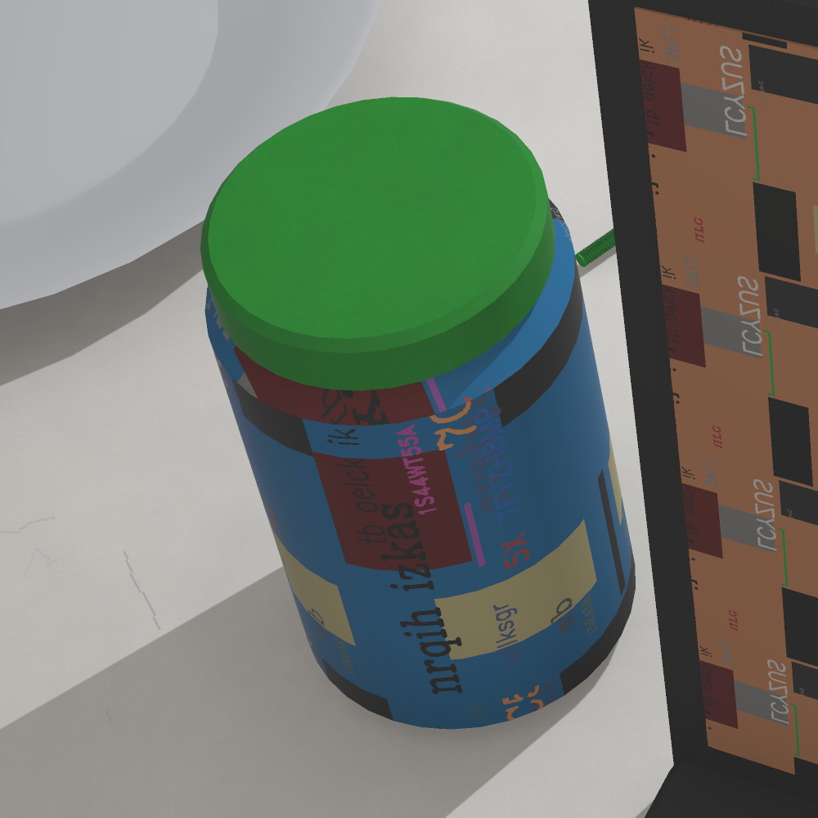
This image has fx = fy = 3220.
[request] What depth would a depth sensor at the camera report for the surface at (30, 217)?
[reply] roughly 83.6 centimeters
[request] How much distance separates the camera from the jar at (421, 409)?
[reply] roughly 62.6 centimeters
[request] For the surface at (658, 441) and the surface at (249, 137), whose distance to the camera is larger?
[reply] the surface at (249, 137)
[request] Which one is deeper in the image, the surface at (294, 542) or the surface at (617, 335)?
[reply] the surface at (617, 335)
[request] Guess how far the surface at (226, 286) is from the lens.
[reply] roughly 63.1 centimeters
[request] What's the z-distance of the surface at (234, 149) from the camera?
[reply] roughly 82.2 centimeters
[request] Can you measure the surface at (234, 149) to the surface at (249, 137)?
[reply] roughly 0.5 centimeters
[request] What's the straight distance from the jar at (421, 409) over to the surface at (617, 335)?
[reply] roughly 16.1 centimeters
